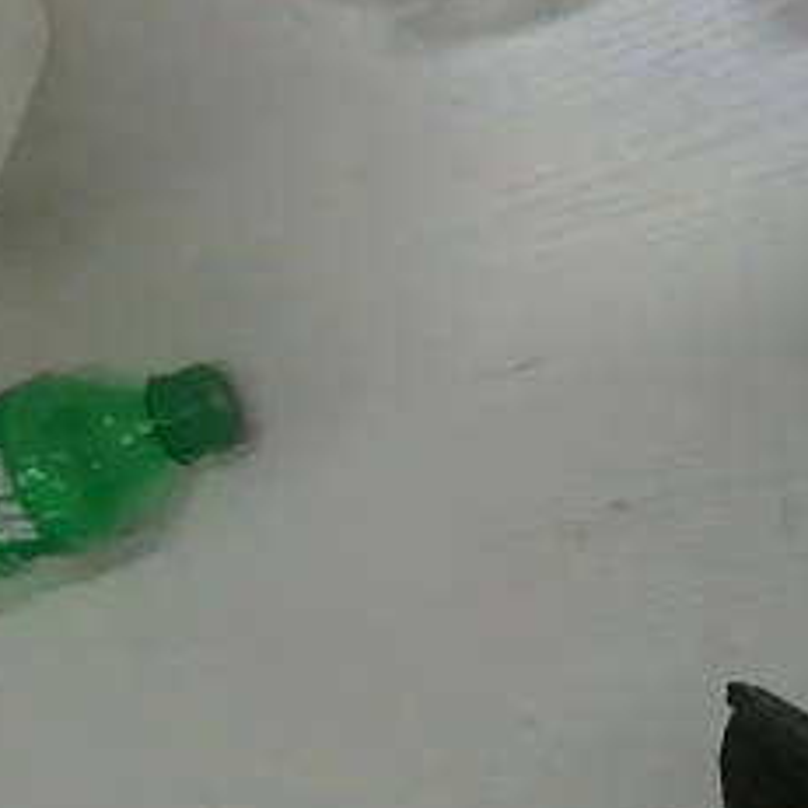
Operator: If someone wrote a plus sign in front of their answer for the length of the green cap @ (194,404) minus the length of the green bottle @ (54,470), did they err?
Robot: yes
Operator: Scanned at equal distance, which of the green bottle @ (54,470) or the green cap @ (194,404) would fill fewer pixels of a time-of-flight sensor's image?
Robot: the green cap
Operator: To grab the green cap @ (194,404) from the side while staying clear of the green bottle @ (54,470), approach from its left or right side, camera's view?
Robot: right
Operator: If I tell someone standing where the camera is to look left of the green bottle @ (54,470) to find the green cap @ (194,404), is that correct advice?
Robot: no
